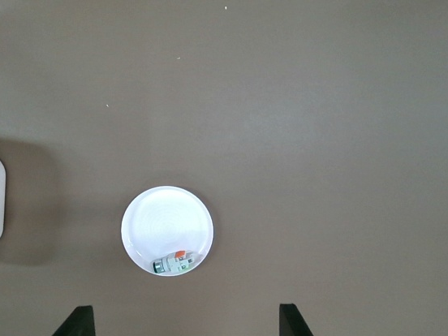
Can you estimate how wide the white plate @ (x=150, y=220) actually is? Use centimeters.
18.6
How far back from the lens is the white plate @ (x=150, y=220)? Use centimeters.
63.8
